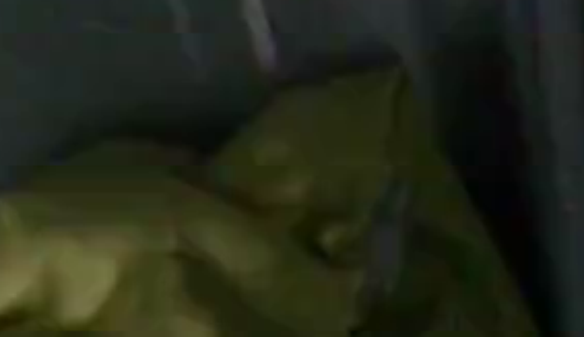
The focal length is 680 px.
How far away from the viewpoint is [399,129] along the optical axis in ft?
0.680

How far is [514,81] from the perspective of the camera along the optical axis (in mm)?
227

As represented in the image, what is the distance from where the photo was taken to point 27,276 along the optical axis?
0.182 metres

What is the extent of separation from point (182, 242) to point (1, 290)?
2.13 inches

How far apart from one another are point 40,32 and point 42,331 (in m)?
0.102

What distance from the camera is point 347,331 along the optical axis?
0.188m

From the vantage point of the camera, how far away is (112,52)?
0.747 feet

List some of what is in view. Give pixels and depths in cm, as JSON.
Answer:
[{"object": "clothes", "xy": [192, 315], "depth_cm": 18.7}]

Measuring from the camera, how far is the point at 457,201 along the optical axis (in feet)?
0.699

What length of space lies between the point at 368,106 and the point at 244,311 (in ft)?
0.224

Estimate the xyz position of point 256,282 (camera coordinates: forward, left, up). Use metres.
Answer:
(0.185, 0.010, -0.031)

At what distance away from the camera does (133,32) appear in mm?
227

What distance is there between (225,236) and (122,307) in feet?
0.120

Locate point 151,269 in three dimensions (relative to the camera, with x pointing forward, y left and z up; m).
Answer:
(0.188, 0.040, -0.028)

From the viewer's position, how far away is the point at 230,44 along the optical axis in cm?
23.0
